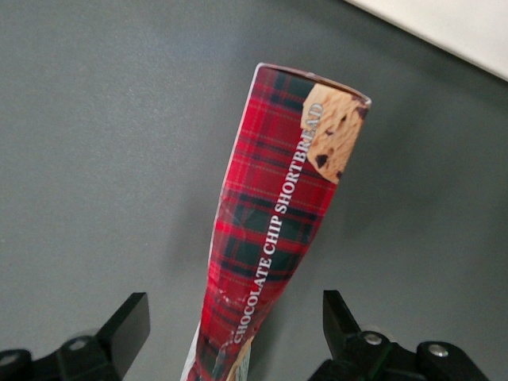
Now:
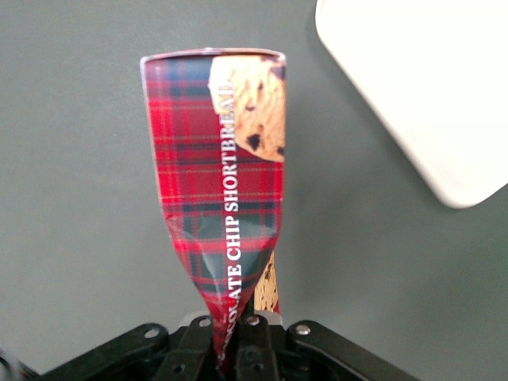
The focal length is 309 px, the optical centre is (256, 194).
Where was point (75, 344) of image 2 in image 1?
out of view
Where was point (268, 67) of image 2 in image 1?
moved
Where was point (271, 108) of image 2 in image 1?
moved
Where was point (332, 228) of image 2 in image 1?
[363, 239]
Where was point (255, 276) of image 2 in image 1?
on the gripper
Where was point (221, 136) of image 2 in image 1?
moved
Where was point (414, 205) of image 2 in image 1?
[476, 160]
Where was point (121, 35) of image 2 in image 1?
out of view
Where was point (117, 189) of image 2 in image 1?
[43, 299]
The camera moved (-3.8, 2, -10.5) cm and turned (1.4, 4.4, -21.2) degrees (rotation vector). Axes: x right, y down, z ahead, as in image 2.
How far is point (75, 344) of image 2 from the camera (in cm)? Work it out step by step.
Same point in image 1: out of view, so can't triangulate
Depth by eye ≈ 33.9 cm
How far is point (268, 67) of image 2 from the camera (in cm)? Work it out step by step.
Same point in image 1: it moved, so can't triangulate
Depth by eye ≈ 8.8 cm
